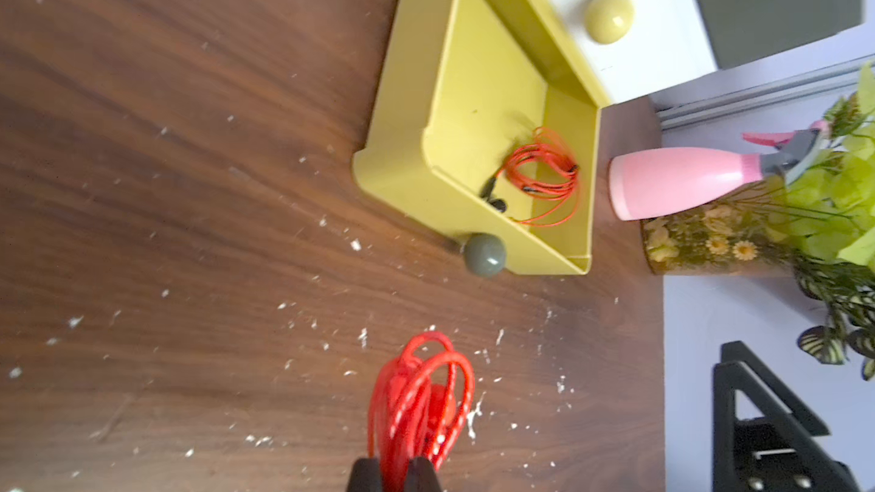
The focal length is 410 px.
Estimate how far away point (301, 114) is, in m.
0.22
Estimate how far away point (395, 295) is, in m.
0.26
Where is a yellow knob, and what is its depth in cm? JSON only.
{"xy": [608, 18], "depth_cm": 25.3}
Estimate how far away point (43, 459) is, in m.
0.14
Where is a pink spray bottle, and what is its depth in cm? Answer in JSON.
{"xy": [666, 180], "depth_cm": 50.4}
